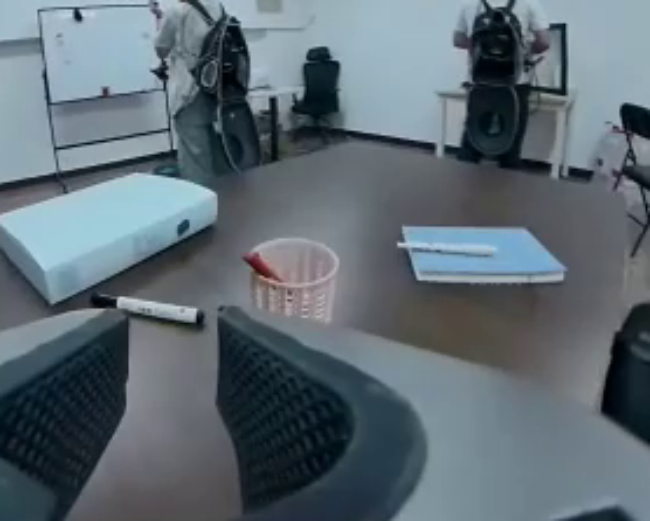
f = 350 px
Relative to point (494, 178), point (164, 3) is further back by 1.68 m.
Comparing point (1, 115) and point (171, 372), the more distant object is point (1, 115).
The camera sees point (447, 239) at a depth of 0.60 m.
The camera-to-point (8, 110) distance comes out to 1.93 m.
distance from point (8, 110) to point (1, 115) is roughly 0.08 m
